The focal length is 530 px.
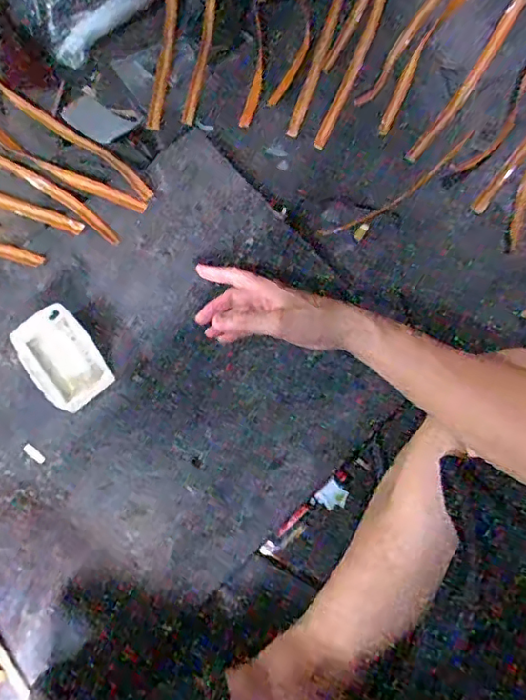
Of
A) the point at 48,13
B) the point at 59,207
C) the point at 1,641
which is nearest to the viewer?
the point at 1,641

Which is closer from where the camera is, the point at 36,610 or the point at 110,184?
the point at 36,610

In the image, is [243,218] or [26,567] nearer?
[26,567]

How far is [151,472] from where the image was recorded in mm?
566

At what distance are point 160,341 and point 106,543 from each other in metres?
0.21

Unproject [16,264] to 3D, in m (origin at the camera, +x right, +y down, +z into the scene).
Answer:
(-0.286, -0.099, 0.578)

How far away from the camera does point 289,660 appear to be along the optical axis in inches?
20.57

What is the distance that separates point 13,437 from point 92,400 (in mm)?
89

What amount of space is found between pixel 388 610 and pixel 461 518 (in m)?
0.10

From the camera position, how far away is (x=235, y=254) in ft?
2.06

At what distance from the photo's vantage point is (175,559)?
0.55m

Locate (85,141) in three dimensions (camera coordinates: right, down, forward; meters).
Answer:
(-0.237, -0.278, 0.654)

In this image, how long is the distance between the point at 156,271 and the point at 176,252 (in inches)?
1.31

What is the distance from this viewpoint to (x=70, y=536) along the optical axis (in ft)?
1.75

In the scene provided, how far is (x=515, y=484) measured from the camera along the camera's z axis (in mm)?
496

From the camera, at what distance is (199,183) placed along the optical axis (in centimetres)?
61.8

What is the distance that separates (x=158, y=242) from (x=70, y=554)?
0.34 metres

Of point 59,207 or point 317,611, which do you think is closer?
point 317,611

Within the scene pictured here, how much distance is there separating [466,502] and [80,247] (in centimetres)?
46.5

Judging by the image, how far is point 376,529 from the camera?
0.56m

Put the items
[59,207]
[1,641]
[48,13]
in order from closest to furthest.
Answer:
[1,641] → [59,207] → [48,13]

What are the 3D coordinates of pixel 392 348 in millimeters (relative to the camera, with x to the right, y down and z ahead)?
(114, -5, 511)

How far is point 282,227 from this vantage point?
2.081 ft
